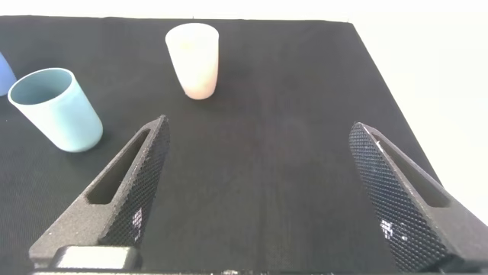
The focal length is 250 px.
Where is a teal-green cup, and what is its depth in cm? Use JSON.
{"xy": [57, 108], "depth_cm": 29.2}
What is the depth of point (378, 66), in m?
0.504
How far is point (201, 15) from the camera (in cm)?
61.8
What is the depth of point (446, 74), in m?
0.483
